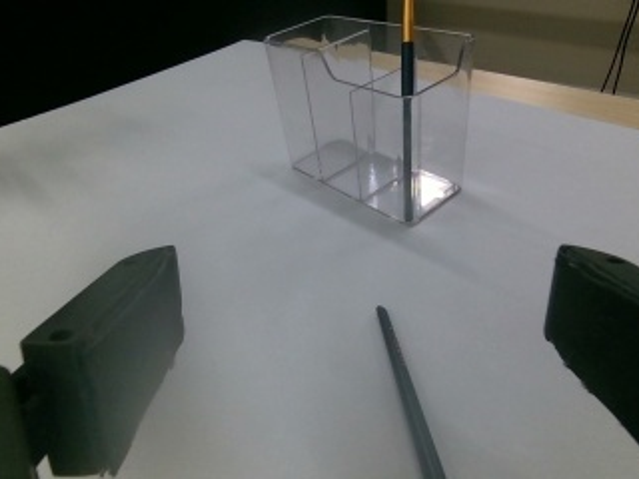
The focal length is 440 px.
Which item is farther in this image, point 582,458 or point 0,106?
point 0,106

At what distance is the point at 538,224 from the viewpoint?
0.260m

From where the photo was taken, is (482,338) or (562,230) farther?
(562,230)

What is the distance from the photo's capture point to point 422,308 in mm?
223

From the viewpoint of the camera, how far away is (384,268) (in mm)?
250

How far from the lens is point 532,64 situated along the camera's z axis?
55.55 inches

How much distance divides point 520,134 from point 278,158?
0.196 metres

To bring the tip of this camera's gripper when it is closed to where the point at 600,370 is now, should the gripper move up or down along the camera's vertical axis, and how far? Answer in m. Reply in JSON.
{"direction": "down", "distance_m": 0.019}

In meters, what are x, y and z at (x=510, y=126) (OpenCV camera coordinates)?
(0.157, -0.093, 0.355)

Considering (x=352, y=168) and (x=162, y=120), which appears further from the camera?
(x=162, y=120)

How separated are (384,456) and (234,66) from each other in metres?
0.532

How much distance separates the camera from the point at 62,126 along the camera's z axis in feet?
1.625

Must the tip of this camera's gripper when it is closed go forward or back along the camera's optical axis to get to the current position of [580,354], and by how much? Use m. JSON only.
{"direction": "back", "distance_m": 0.027}

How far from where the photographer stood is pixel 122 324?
5.9 centimetres

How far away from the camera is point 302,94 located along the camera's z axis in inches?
11.27

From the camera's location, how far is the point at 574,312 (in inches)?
3.37

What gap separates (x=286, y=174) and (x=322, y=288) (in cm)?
13.2

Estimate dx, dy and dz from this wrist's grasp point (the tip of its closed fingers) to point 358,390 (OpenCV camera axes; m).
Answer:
(0.007, 0.061, 0.080)

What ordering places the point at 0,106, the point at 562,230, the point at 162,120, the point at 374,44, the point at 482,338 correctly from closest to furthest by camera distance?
the point at 482,338
the point at 562,230
the point at 374,44
the point at 162,120
the point at 0,106

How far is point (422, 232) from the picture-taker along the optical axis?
0.884 ft

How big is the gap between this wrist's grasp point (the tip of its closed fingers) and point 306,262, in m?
0.152

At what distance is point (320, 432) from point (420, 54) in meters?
0.219

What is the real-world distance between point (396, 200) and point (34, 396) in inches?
9.26

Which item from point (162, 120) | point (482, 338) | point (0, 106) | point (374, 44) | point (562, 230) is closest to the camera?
point (482, 338)

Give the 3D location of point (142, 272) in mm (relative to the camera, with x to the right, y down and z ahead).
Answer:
(-28, 5, 70)

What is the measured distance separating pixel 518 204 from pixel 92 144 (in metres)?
0.404

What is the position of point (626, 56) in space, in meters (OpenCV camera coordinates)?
(0.876, -0.522, 1.219)
